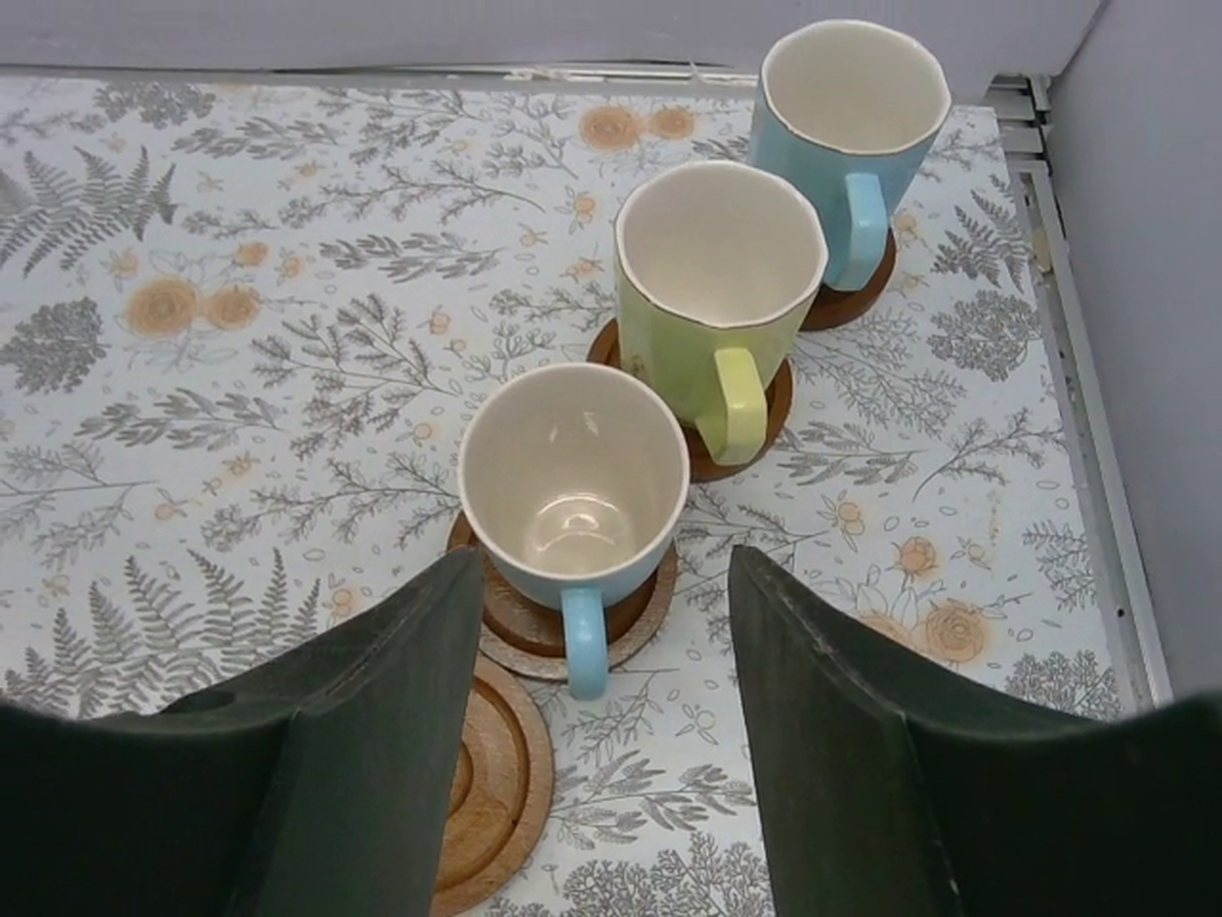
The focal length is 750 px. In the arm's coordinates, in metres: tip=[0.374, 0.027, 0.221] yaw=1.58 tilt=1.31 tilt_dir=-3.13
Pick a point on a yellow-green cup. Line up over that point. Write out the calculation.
Yellow-green cup: pixel (718, 239)
Where the gripper would land: (609, 664)
Gap right in the image ~ 0.046 m
Gap up in the image ~ 0.179 m
Image right, in the arm's axes = (cos(yaw), sin(yaw)) = (cos(1.58), sin(1.58)) = (-0.009, 1.000)
Image up, in the arm's axes = (-sin(yaw), cos(yaw)) = (-1.000, -0.009)
Move = gap right * image right + gap up * image up = 0.046 * (-0.009, 1.000) + 0.179 * (-1.000, -0.009) = (-0.179, 0.044) m
Target = tip + move = (0.374, 0.027) + (-0.179, 0.044) = (0.195, 0.071) m
Distance to move = sqrt((-0.179)**2 + 0.044**2) = 0.184 m
Lined up before the move (within 0.02 m)? 0.184 >= 0.02, so no
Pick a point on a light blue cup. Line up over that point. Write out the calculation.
Light blue cup: pixel (850, 96)
Where the gripper would land: (609, 664)
Gap right in the image ~ 0.111 m
Gap up in the image ~ 0.259 m
Image right, in the arm's axes = (cos(yaw), sin(yaw)) = (cos(1.58), sin(1.58)) = (-0.009, 1.000)
Image up, in the arm's axes = (-sin(yaw), cos(yaw)) = (-1.000, -0.009)
Move = gap right * image right + gap up * image up = 0.111 * (-0.009, 1.000) + 0.259 * (-1.000, -0.009) = (-0.260, 0.109) m
Target = tip + move = (0.374, 0.027) + (-0.260, 0.109) = (0.114, 0.136) m
Distance to move = sqrt((-0.260)**2 + 0.109**2) = 0.282 m
Lined up before the move (within 0.02 m)? 0.282 >= 0.02, so no
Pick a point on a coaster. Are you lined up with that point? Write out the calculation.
Coaster: pixel (506, 763)
Where the gripper would land: (609, 664)
Gap right in the image ~ -0.045 m
Gap up in the image ~ -0.025 m
Image right, in the arm's axes = (cos(yaw), sin(yaw)) = (cos(1.58), sin(1.58)) = (-0.009, 1.000)
Image up, in the arm's axes = (-sin(yaw), cos(yaw)) = (-1.000, -0.009)
Move = gap right * image right + gap up * image up = -0.045 * (-0.009, 1.000) + (-0.025) * (-1.000, -0.009) = (0.025, -0.045) m
Target = tip + move = (0.374, 0.027) + (0.025, -0.045) = (0.399, -0.018) m
Distance to move = sqrt(0.025**2 + (-0.045)**2) = 0.051 m
Lined up (within 0.02 m)? 0.051 >= 0.02, so no
